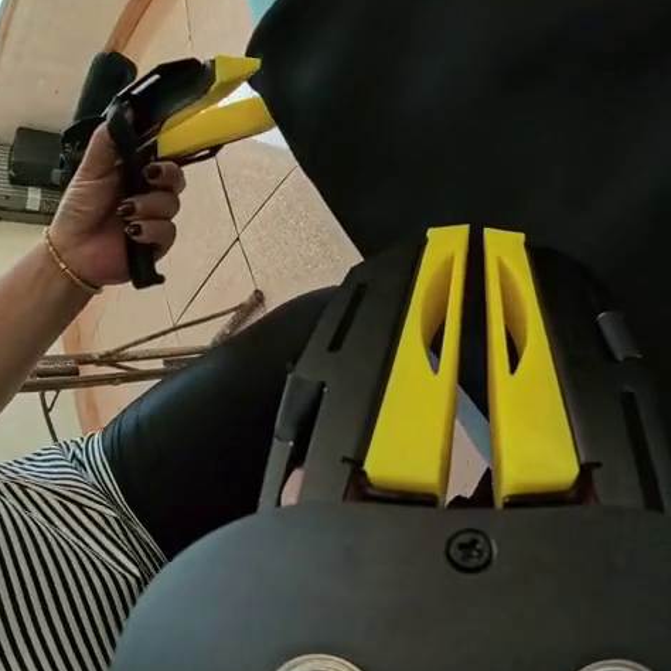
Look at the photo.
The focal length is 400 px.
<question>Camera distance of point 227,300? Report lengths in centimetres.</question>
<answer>152 cm from the camera.</answer>
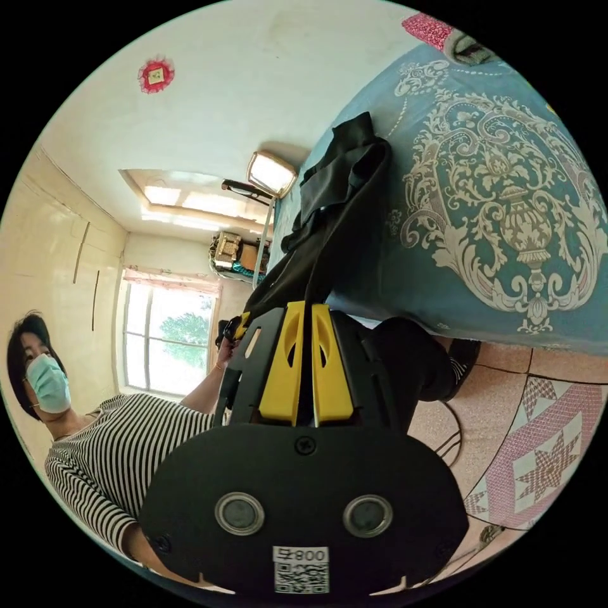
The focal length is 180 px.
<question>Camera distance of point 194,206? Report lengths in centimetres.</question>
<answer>203 cm from the camera.</answer>
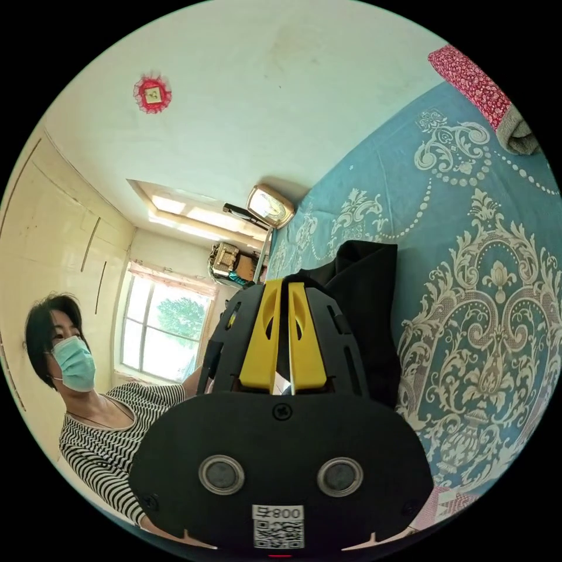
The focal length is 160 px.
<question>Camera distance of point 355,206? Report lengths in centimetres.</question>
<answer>55 cm from the camera.</answer>
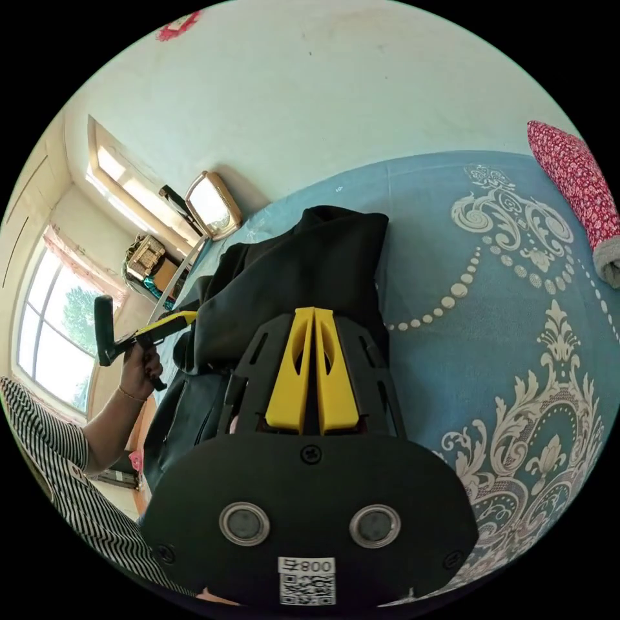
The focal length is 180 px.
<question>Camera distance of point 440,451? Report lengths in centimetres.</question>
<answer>13 cm from the camera.</answer>
